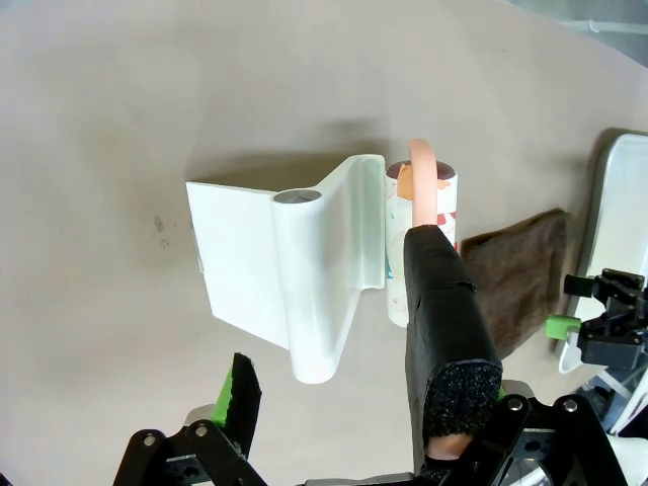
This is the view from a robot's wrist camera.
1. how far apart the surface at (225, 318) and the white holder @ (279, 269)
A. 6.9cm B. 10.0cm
B
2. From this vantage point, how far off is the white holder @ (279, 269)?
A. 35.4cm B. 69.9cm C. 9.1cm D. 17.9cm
D
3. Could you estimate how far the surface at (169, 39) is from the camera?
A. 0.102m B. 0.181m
B
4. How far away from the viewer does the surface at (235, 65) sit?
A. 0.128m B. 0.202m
B
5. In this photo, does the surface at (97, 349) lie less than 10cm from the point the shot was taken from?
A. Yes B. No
B
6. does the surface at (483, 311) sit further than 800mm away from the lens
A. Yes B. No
B
